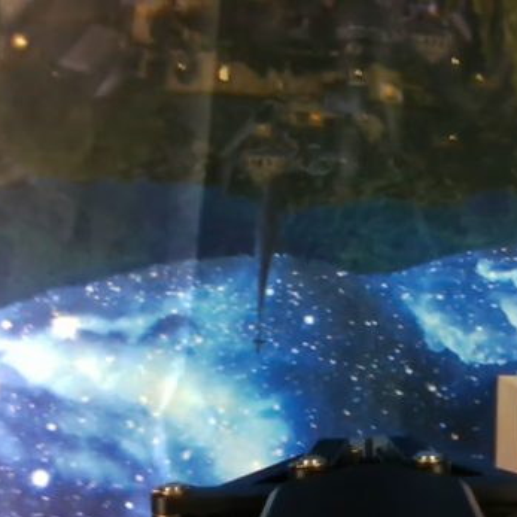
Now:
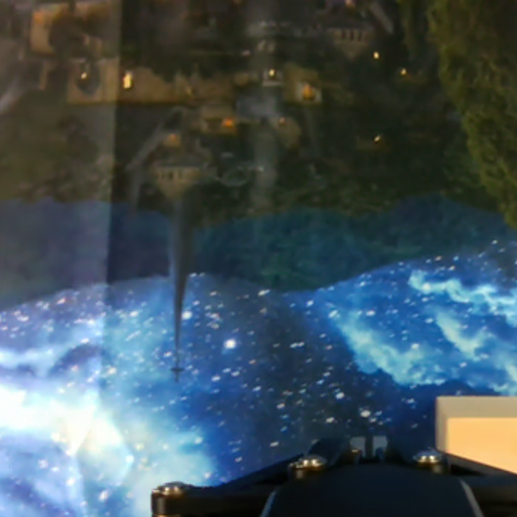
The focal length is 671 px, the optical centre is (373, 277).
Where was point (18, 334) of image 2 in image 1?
[110, 303]
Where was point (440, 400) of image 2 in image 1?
[501, 378]
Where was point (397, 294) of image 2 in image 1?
[464, 280]
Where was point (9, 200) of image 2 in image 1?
[108, 178]
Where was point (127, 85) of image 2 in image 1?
[223, 78]
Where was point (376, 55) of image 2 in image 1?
[454, 61]
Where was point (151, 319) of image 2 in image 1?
[236, 294]
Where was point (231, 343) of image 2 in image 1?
[310, 319]
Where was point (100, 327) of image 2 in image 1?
[189, 299]
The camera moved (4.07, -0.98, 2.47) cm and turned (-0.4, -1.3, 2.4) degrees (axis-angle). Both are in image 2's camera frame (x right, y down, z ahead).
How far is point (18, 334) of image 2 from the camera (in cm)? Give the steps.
In image 1: (110, 303)
Lens distortion: small
Without the rotation = (110, 303) rotated by (0.4, 1.3, -2.4) degrees = (129, 309)
Shift in x = 129 - 18 = 111 px
Pixels from centre = 129 - 373 = -244 px
Depth = (focal length * move right - pixels from centre * move ahead) / shift = (671 * 4.07 - (-244) * 2.47) / 111 = (2730.97 - (-602.68)) / 111 = 3333.65 / 111 = 30.0 cm
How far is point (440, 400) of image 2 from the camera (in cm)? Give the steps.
In image 1: (501, 378)
Lens distortion: small
Without the rotation = (501, 378) rotated by (0.4, 1.3, -2.4) degrees = (521, 368)
Shift in x = 521 - 440 = 81 px
Pixels from centre = 521 - 373 = 148 px
Depth = (focal length * move right - pixels from centre * move ahead) / shift = (671 * 4.07 - 148 * 2.47) / 81 = (2730.97 - 365.56) / 81 = 2365.41 / 81 = 29.2 cm
